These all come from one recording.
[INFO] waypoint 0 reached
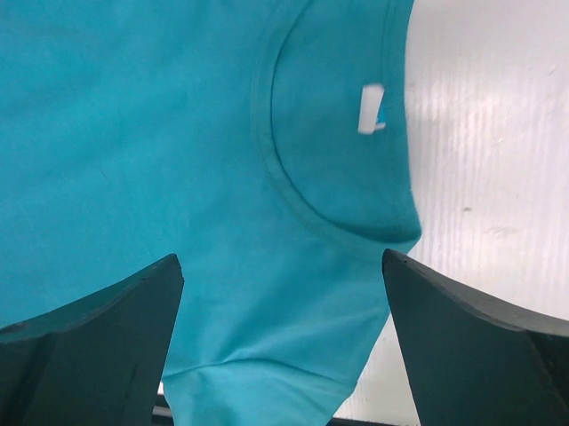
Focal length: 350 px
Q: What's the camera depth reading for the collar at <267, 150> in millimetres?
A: 234mm.
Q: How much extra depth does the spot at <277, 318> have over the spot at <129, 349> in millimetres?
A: 172mm.
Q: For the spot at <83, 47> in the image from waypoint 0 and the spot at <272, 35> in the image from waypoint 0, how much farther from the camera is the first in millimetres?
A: 43mm.
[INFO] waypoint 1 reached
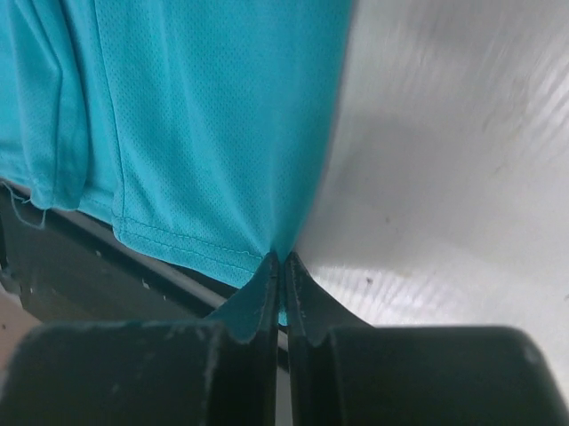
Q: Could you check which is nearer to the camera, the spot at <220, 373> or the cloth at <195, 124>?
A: The spot at <220, 373>.
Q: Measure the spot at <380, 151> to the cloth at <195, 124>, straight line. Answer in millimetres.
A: 71mm.
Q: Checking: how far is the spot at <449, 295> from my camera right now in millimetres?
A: 128mm.
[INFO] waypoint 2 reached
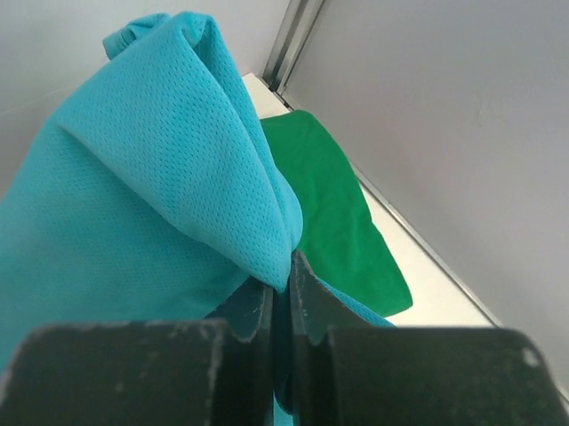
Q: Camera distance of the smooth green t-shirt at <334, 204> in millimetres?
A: 332mm.
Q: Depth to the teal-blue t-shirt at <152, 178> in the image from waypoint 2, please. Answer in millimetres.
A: 104mm.
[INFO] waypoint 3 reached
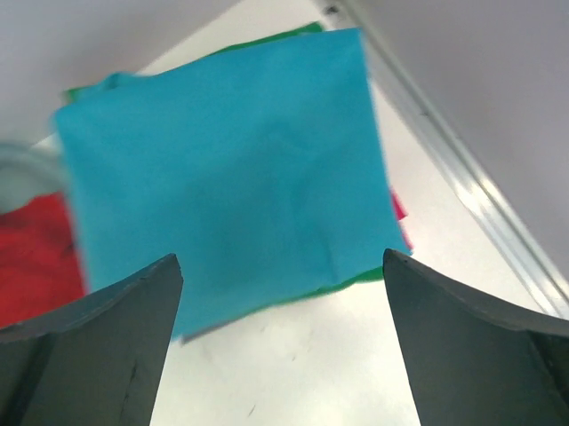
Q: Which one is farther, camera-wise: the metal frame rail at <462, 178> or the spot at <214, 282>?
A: The metal frame rail at <462, 178>.
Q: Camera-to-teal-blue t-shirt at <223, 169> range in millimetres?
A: 255mm.
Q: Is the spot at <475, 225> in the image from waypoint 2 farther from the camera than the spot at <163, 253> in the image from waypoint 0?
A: Yes.
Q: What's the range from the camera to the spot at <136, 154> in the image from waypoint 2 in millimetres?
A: 103mm.
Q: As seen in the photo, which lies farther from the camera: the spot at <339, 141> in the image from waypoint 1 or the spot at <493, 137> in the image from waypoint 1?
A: The spot at <339, 141> in the image from waypoint 1.
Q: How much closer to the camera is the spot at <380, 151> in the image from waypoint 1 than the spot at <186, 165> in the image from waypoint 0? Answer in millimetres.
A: 144mm.
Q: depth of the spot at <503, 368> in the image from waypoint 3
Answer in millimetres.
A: 68mm.
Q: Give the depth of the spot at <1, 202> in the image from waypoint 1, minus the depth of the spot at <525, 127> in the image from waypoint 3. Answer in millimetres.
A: -38mm.
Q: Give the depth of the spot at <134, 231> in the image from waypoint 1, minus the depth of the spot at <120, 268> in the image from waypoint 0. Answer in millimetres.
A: -134mm.
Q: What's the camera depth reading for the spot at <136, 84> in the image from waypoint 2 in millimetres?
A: 102mm.
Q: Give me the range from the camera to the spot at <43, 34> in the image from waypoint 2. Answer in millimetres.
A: 215mm.
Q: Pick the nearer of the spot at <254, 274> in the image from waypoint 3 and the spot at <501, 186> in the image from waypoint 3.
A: The spot at <254, 274> in the image from waypoint 3.
